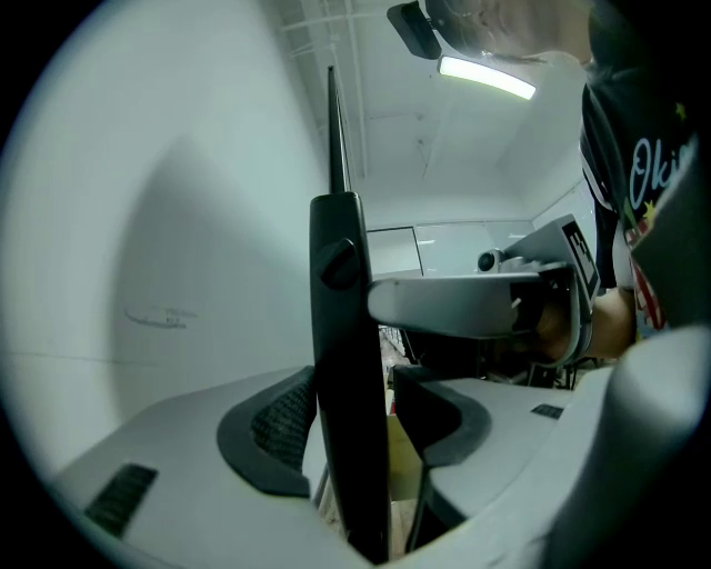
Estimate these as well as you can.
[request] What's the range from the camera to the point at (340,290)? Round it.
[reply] approximately 0.1 m
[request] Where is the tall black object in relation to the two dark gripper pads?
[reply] Between the two pads.
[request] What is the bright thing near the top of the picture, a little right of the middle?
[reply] It is a long white ceiling light that is switched on.
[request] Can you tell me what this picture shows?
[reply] A fisheye view from a gripper shows a tall black object with a thin pointed top between its jaws, while a person in a dark printed T-shirt stands at the right beside a grey device in a white-walled room.
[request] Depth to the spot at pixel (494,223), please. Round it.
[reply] approximately 2.4 m
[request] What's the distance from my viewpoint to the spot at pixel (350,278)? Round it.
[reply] approximately 0.1 m
